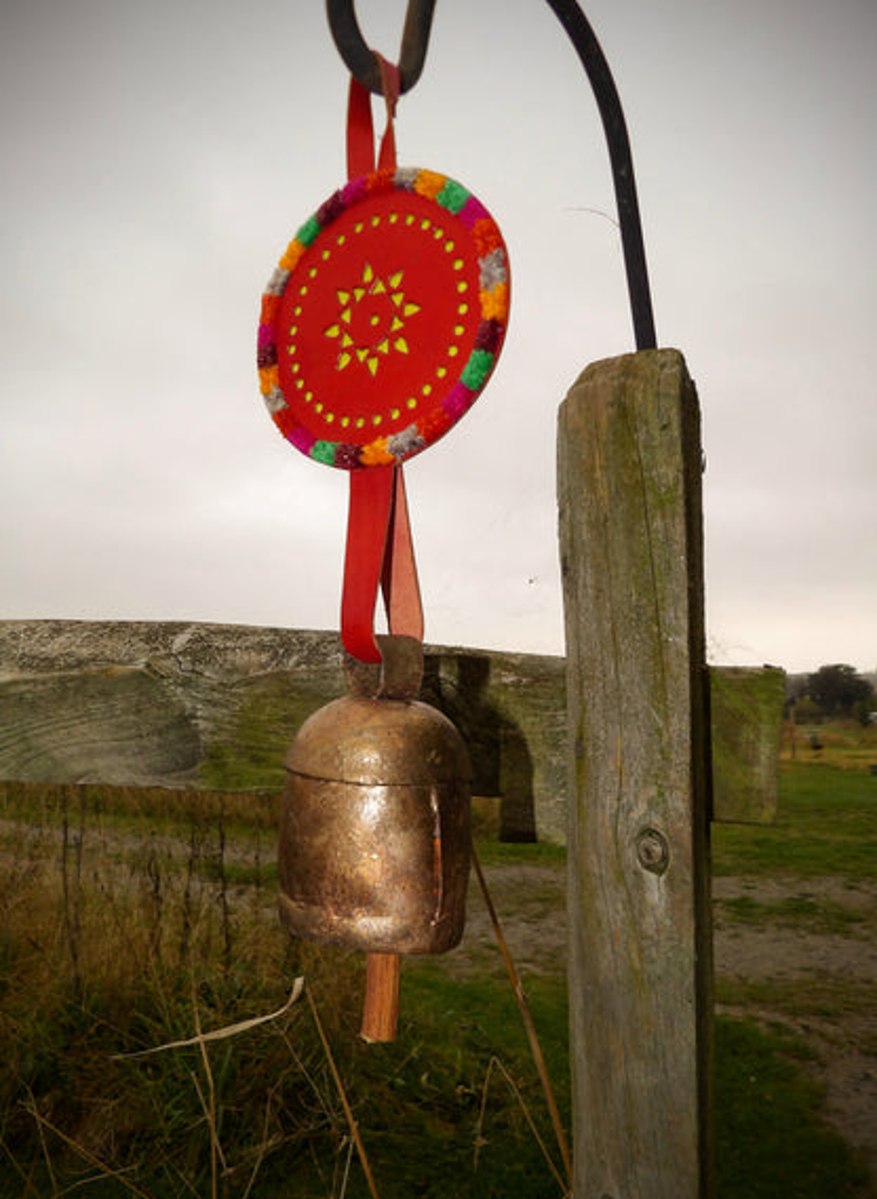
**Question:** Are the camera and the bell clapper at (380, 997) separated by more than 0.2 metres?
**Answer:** yes

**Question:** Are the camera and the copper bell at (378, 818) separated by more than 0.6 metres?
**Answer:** no

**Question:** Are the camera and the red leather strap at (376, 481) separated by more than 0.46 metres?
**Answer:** no

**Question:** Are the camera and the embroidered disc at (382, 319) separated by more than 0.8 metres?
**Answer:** no

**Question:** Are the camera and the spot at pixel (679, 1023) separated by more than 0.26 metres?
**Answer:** yes

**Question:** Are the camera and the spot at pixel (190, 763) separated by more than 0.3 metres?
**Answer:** yes

